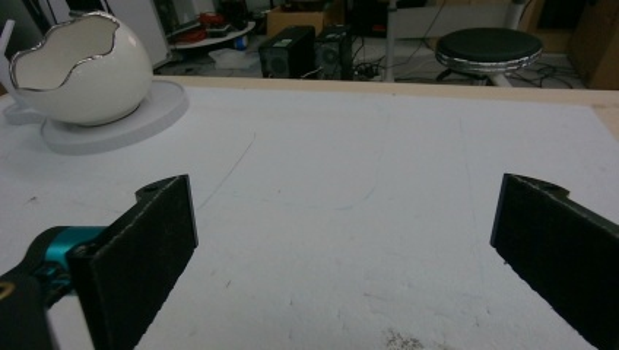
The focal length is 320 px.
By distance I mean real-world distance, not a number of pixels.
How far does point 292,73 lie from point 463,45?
0.953m

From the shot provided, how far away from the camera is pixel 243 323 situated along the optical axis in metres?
0.178

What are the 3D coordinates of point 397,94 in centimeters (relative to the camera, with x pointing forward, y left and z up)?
(38.1, -10.6, 9.7)

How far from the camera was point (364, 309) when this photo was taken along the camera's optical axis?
0.585 ft

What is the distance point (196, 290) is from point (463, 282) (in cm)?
16.2

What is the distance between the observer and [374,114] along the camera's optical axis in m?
0.349

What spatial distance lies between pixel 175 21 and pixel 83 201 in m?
2.881

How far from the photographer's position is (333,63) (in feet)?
5.963

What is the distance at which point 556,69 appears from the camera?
206.2 centimetres

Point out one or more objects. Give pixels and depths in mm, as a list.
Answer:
- bowl (78,69): 302 mm

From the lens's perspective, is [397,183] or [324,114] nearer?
[397,183]

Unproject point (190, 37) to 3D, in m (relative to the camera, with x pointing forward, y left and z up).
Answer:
(2.656, 0.998, 1.157)

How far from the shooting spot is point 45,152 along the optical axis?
353 millimetres

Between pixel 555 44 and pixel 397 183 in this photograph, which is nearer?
pixel 397 183

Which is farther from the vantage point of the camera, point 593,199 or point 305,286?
point 593,199

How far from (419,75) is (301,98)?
179.3cm

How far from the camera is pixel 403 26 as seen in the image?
186.9 cm

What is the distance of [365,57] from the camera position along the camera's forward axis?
224.7 cm
